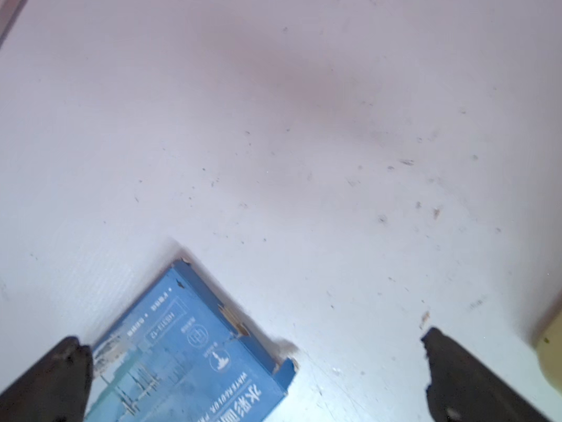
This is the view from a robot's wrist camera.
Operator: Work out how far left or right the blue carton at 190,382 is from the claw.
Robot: That's 3.6 cm left.
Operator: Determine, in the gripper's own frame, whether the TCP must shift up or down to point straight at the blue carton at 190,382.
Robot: You'd move down.
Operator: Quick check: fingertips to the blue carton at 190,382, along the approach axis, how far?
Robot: About 6.7 cm along the axis.
